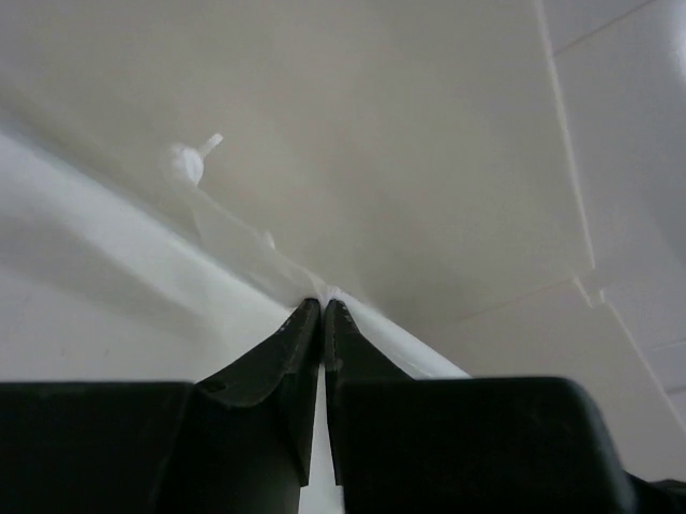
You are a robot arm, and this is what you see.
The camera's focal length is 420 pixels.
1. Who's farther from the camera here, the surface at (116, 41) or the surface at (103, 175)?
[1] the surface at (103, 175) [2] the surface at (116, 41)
1
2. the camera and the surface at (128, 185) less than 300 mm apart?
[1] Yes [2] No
2
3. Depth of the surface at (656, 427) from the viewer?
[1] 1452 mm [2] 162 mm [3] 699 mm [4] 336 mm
3
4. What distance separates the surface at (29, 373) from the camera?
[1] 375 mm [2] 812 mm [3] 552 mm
1
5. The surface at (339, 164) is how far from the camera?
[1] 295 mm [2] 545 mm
2
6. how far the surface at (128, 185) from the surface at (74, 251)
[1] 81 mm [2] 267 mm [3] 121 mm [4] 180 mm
3
